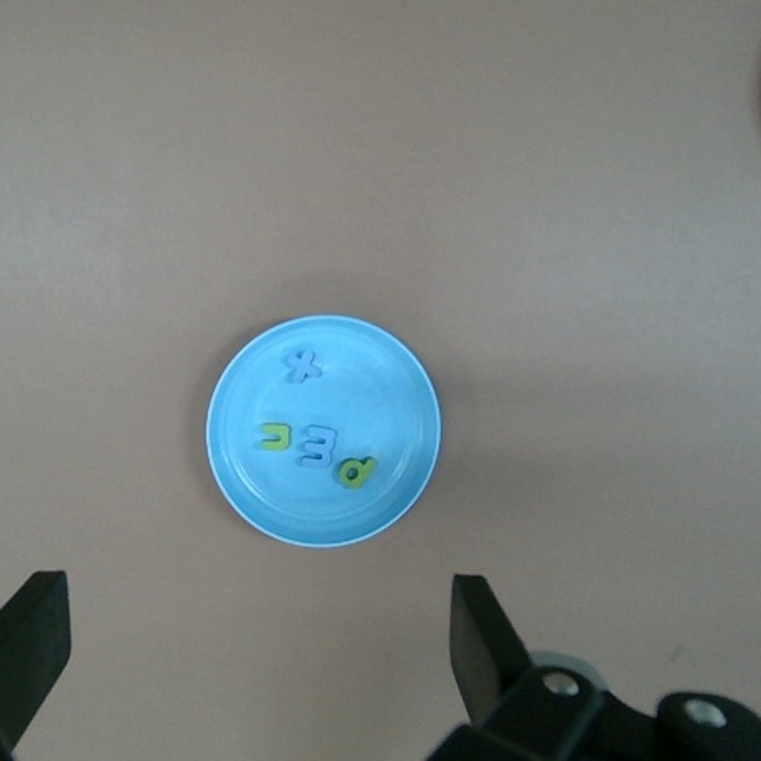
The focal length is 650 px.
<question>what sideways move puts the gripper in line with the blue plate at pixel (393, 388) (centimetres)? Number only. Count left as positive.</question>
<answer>-9.1</answer>
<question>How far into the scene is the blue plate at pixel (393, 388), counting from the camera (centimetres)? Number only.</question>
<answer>57.5</answer>
